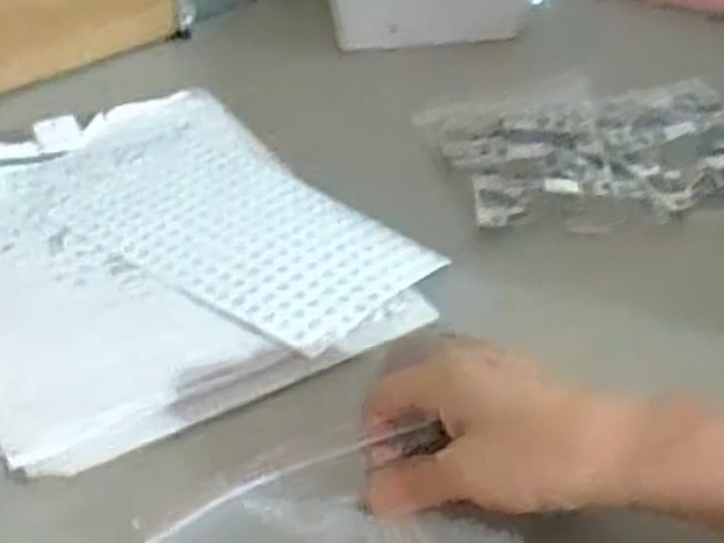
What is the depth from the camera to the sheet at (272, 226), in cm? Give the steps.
Opposite edges: (94, 134), (367, 320)
Actual size across the line of sight: about 21.1 cm
Size in pixels = sqrt((367 - 94)^2 + (320 - 134)^2) = 330 px
Focal length: about 920 px
Distance from the camera = focal length * actual size / size in pixels = 920 * 21.1 / 330 = 58.8 cm
